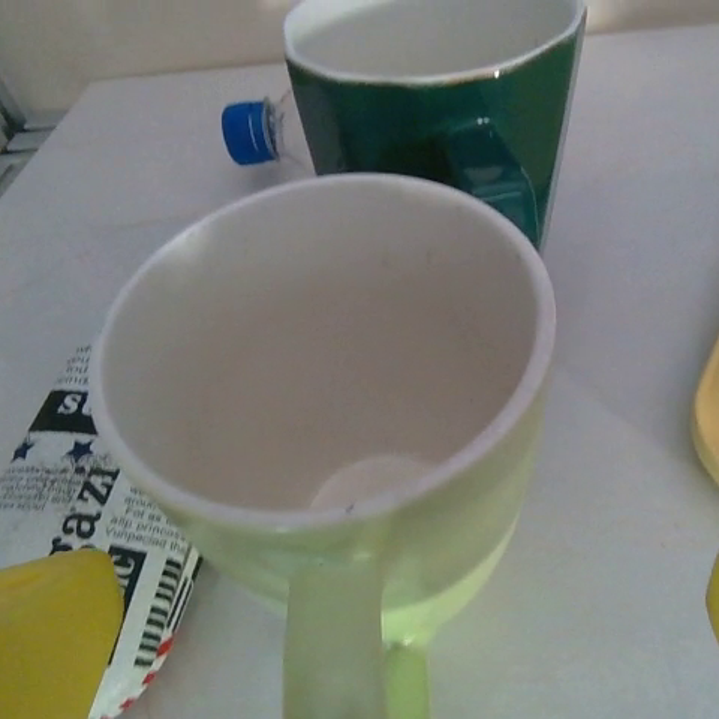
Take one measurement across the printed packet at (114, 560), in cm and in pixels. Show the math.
Physical size ≈ 7.0 cm
Edge pixels: (15, 452), (177, 627)
Apparent size = √((177 − 15)² + (627 − 452)²) = 238 px
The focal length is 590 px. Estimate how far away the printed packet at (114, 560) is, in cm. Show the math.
Distance = focal length × physical size / apparent size = 590 × 7.0 / 238 = 17.4 cm
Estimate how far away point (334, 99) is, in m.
0.147
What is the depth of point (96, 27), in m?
0.406
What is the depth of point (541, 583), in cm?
17.0
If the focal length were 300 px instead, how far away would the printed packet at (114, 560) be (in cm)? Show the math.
Distance = focal length × physical size / apparent size = 300 × 7.0 / 238 = 8.8 cm
